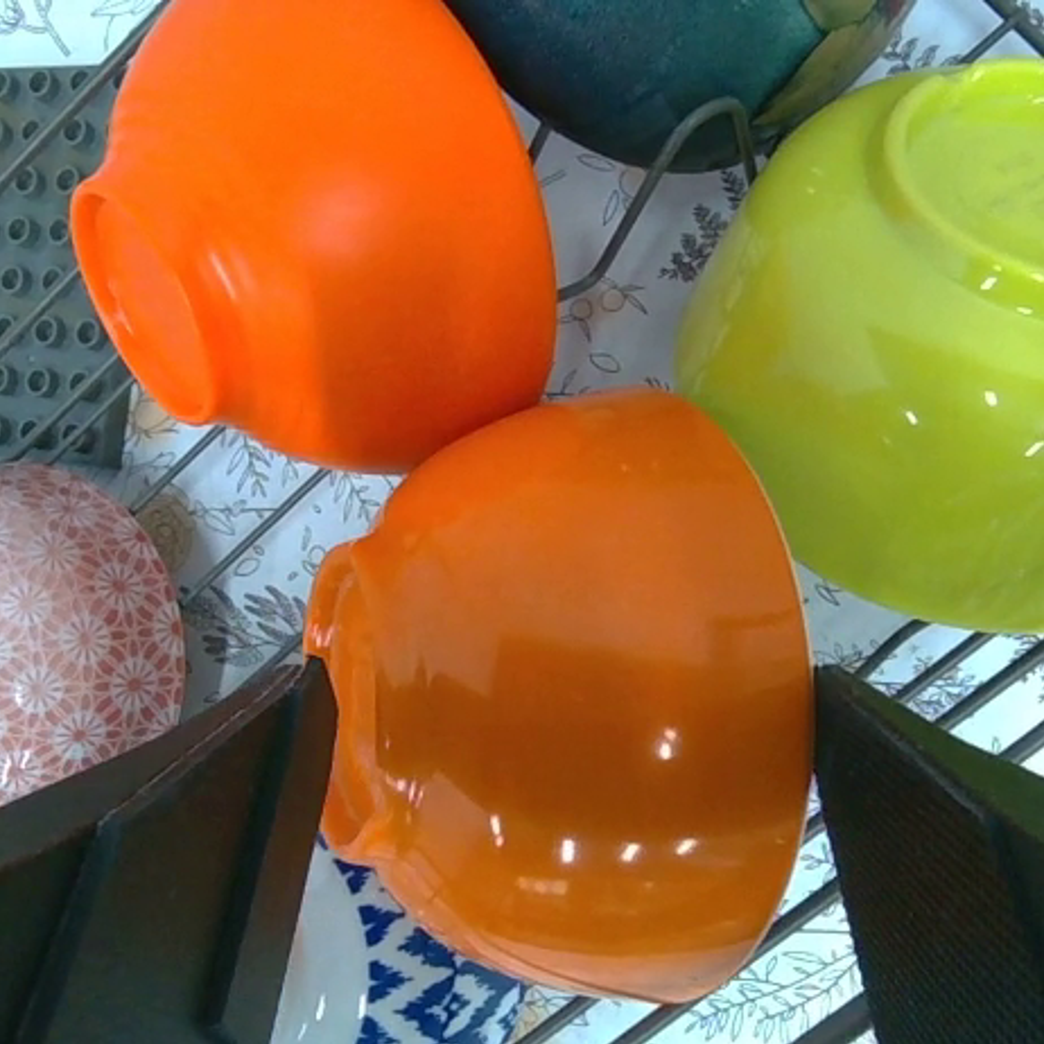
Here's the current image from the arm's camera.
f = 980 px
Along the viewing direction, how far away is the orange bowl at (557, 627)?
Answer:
12.8cm.
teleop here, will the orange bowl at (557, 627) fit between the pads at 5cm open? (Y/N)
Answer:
N.
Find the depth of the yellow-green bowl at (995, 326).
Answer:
14.3cm.
